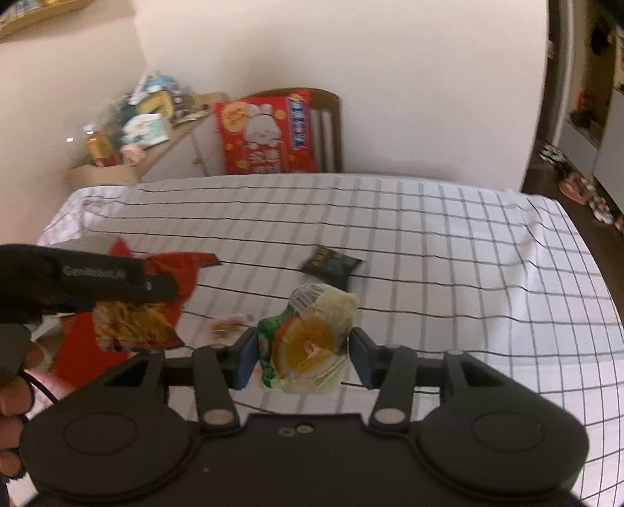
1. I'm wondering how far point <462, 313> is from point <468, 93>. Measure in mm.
938 millimeters
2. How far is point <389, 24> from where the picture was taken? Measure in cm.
68.8 centimeters
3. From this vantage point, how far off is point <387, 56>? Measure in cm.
78.2 centimeters
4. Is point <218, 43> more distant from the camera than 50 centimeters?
yes
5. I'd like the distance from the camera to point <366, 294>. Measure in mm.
343 millimeters
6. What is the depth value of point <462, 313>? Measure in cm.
30.3 centimeters
